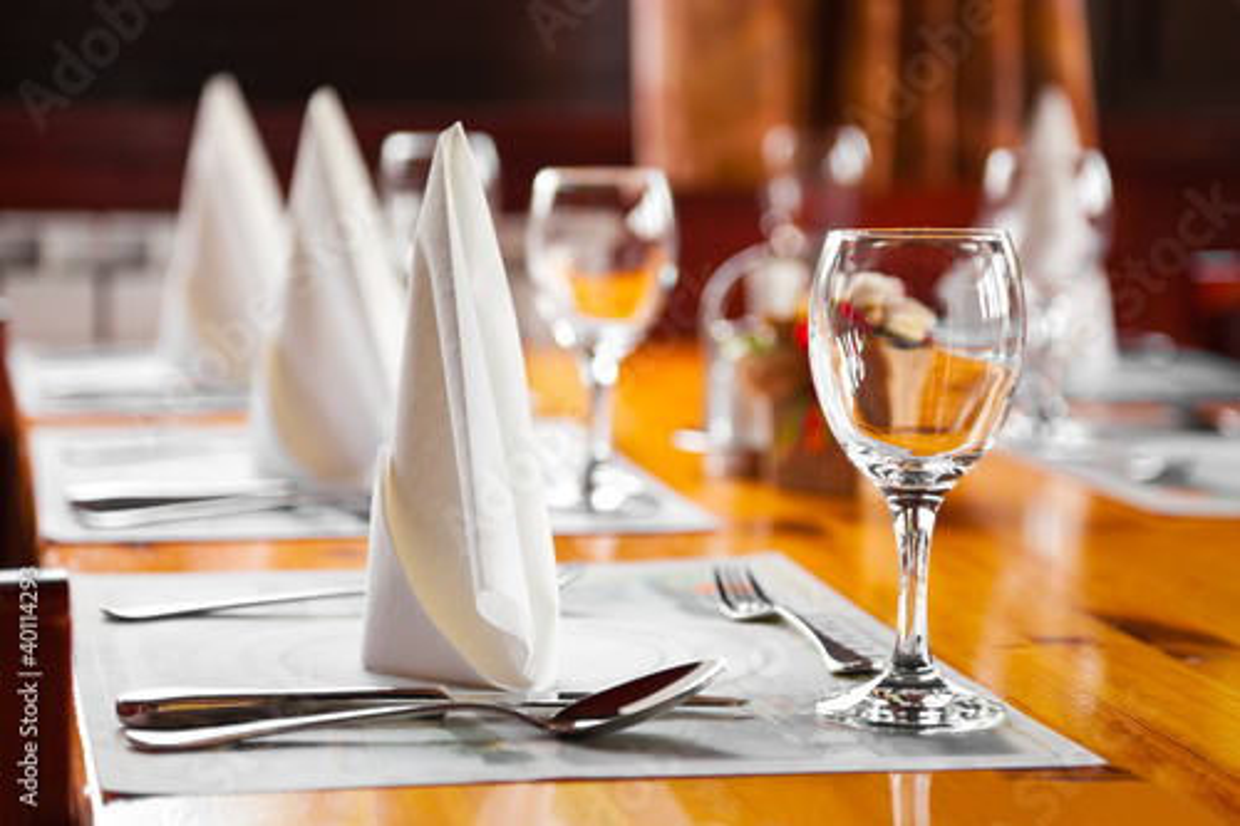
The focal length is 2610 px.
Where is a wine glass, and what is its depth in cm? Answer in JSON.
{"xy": [913, 420], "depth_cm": 83.7}
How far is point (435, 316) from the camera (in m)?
0.906
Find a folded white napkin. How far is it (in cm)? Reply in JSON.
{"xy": [462, 467], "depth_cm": 88.4}
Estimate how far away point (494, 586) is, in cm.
86.3
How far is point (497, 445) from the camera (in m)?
0.889
